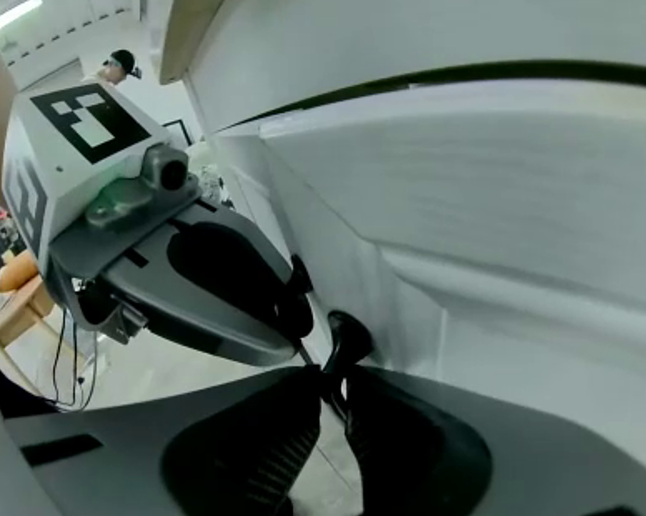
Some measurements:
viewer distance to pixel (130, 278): 106 millimetres.
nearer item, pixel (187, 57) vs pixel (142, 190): Pixel (142, 190).
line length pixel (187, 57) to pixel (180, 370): 988 millimetres.
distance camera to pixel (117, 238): 110 millimetres.
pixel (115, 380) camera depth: 862 millimetres.
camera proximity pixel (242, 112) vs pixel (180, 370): Pixel (242, 112).
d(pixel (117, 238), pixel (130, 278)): 24 millimetres.
